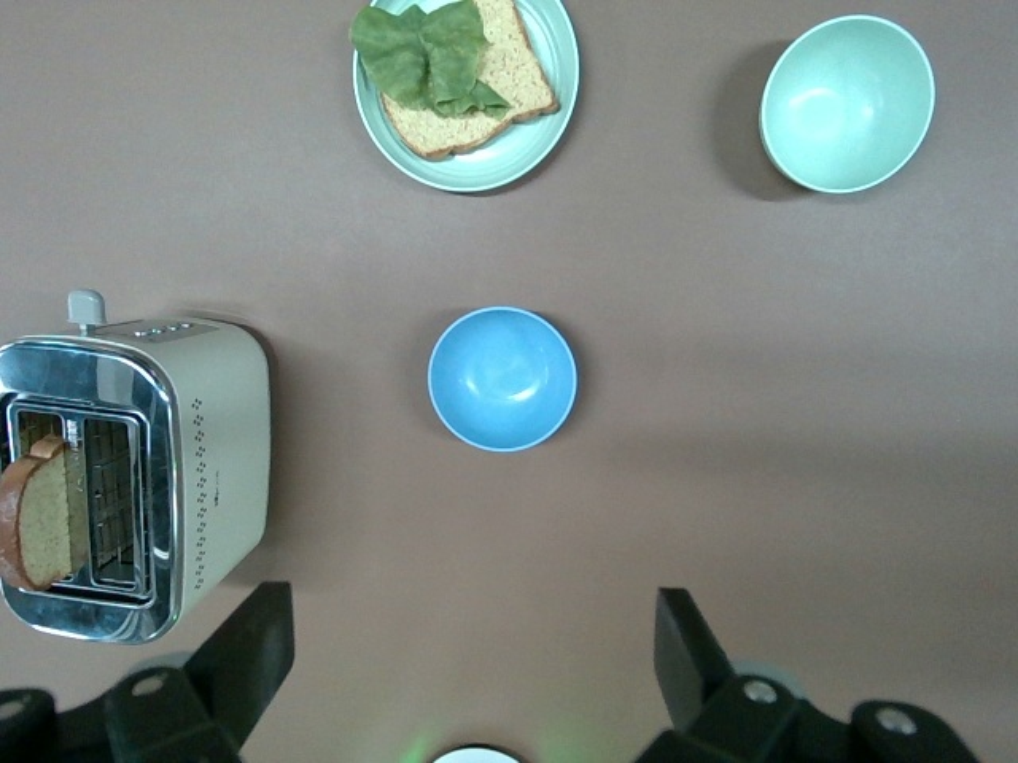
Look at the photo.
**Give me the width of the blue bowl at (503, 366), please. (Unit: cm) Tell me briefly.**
Just about 13.7 centimeters.

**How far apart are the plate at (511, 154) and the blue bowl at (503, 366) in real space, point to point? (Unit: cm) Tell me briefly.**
approx 19.7 centimeters

